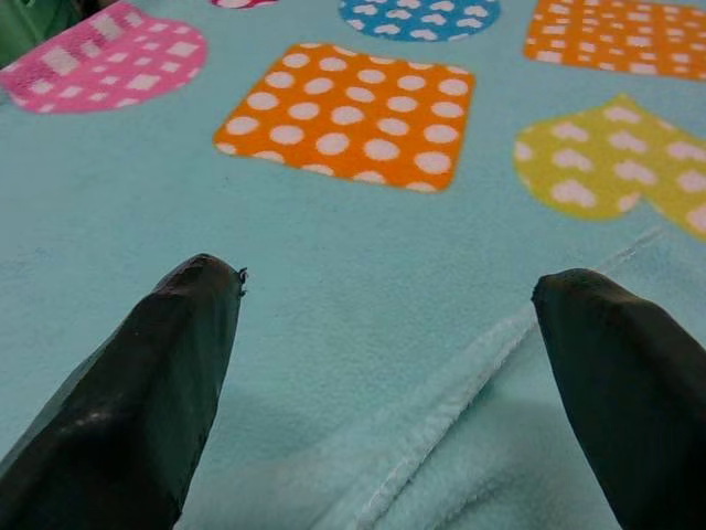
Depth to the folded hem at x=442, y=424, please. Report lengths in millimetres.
132 mm
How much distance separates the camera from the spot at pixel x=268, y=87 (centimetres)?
28.5 cm
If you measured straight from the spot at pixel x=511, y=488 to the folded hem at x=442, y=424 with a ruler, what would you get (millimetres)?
24 mm
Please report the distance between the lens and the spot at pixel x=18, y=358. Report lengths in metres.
0.158 m
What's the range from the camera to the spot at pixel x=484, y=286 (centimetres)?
17.9 cm
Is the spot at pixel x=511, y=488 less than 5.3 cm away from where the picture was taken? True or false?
false
